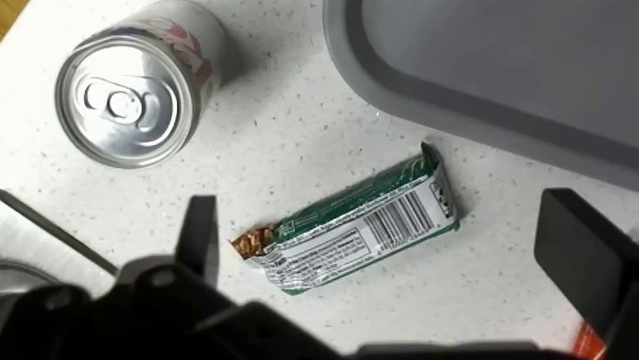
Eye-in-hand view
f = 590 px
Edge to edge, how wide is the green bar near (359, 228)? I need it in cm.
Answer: ~4.5 centimetres.
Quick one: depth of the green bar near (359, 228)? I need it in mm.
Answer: ~330 millimetres.
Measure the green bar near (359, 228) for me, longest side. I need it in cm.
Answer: ~12.0 centimetres.
